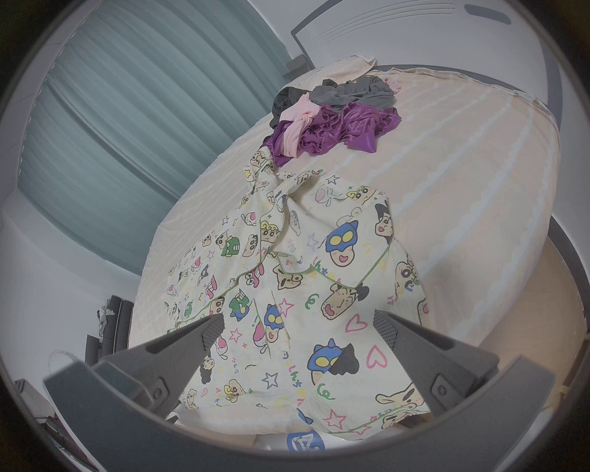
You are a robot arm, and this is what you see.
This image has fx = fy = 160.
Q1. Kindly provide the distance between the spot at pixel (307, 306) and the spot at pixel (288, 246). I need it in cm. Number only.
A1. 9.8

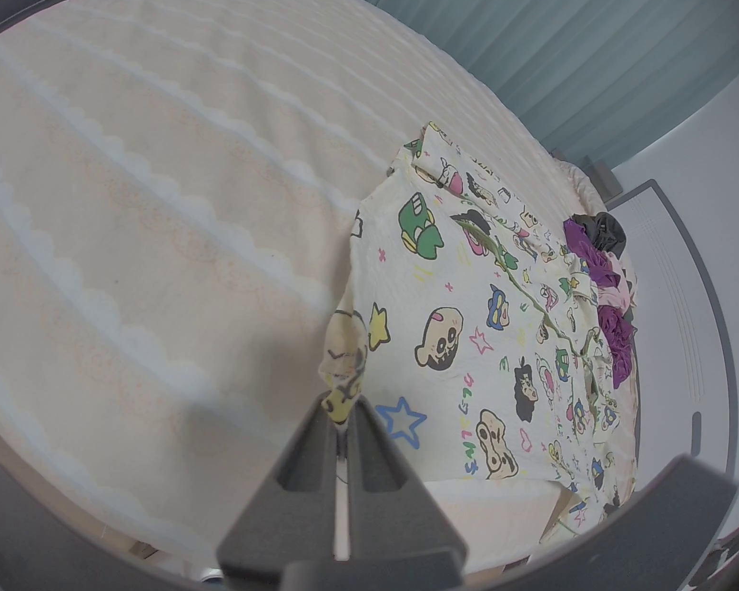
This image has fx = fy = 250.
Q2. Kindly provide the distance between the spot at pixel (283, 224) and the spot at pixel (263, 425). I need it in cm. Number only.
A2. 11.7

